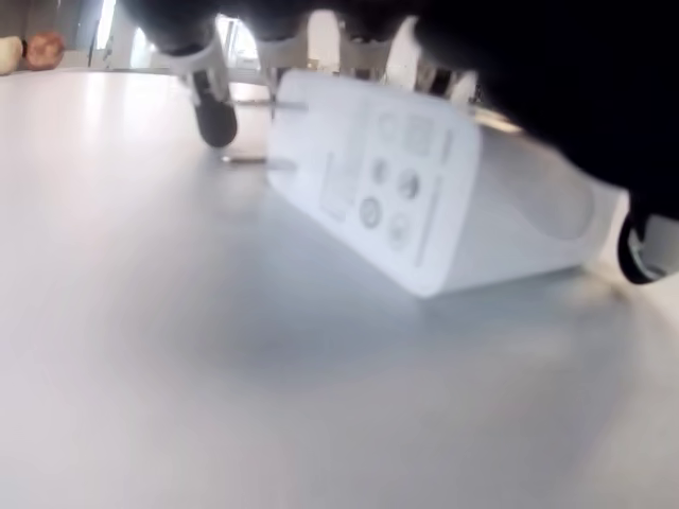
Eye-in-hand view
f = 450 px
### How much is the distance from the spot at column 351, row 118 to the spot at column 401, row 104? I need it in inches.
~0.5 inches

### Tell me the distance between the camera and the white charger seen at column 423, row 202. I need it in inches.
~2.9 inches

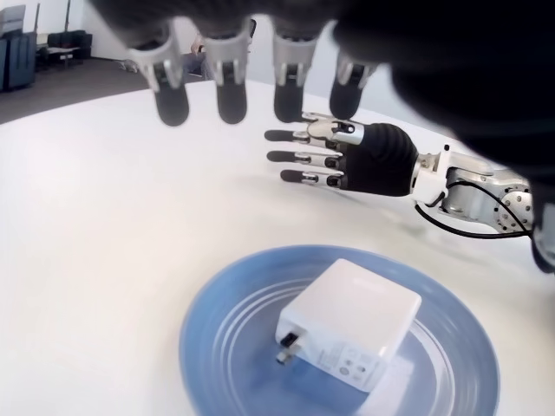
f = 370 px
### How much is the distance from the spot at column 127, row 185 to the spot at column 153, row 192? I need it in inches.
~1.2 inches

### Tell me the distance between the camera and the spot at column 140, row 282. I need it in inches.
~8.7 inches

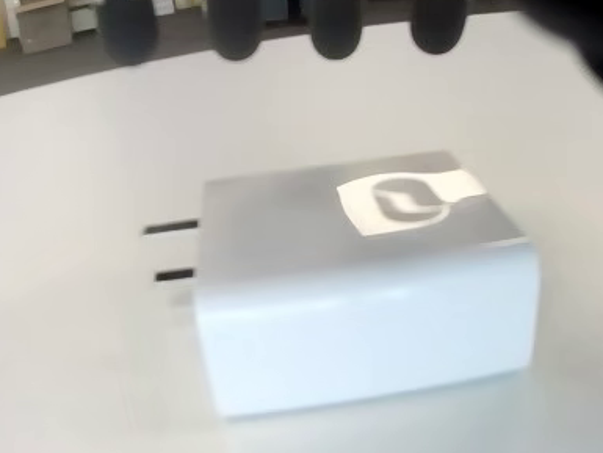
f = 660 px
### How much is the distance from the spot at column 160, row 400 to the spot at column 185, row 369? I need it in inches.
~0.4 inches

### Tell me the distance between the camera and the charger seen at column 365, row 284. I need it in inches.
~4.6 inches

